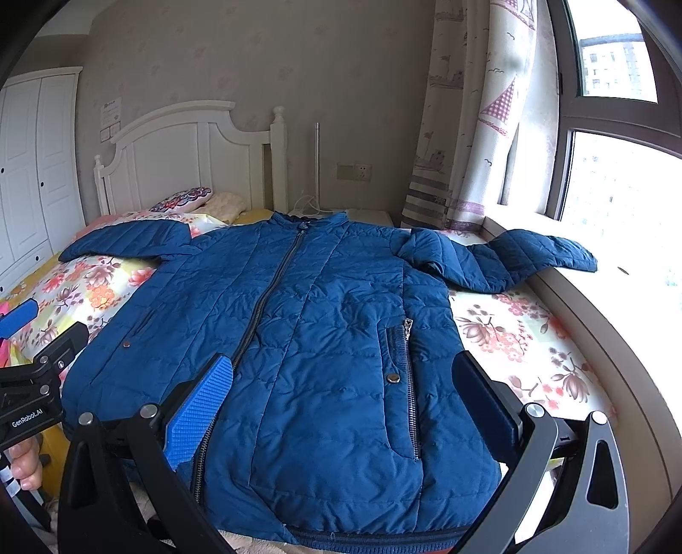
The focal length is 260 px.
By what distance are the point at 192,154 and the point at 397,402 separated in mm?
1561

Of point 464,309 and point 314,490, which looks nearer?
point 314,490

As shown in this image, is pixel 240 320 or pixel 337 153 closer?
pixel 240 320

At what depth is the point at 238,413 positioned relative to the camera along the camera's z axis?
0.195m

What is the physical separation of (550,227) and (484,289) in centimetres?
53.7

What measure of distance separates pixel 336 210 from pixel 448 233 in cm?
75.7

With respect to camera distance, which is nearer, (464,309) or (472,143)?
(464,309)

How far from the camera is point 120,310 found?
1.055 feet

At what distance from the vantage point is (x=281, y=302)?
343mm

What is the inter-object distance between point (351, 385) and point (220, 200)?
126.3cm

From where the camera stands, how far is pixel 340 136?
3.880ft

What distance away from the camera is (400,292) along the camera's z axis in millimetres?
371

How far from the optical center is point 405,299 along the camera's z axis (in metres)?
0.358

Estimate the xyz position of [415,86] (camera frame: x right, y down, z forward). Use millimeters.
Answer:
(366, -997, 1019)

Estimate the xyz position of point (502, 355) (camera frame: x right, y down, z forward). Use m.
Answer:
(0.201, 0.090, 0.282)

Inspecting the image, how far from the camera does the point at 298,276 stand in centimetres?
41.4

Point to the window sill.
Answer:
(597, 323)

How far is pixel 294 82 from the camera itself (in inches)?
40.75
